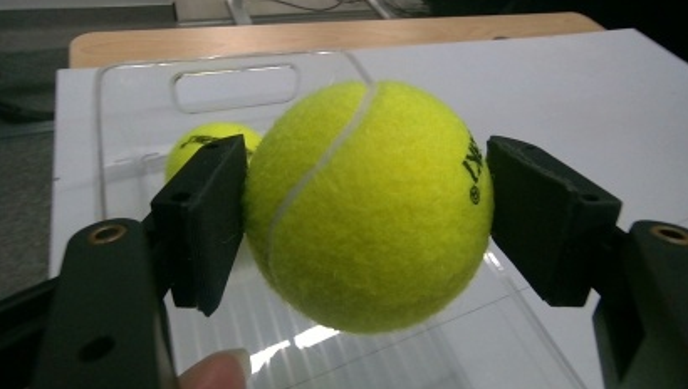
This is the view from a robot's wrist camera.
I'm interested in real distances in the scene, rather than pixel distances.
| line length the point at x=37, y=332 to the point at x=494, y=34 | 62.4 cm |
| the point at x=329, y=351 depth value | 19.1 cm |
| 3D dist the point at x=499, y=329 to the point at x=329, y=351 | 10.6 cm |
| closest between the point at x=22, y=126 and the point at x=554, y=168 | the point at x=554, y=168 |
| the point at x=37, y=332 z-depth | 6.4 cm |
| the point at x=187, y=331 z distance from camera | 18.2 cm |
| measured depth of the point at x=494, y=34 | 55.0 cm |
